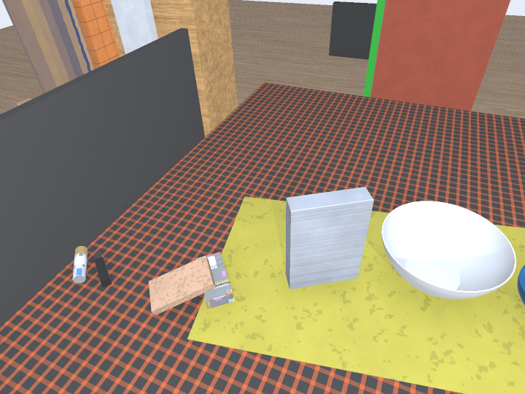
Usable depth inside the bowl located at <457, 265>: 5.5 centimeters
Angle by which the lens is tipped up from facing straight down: 50 deg
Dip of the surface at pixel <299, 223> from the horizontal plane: 90 deg
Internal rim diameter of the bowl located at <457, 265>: 12.9 centimeters
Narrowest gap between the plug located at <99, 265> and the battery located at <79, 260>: 0.9 centimeters
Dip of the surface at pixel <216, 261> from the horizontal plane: 0 deg
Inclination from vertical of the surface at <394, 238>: 35 deg
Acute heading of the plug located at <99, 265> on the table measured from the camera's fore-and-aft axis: 28 deg
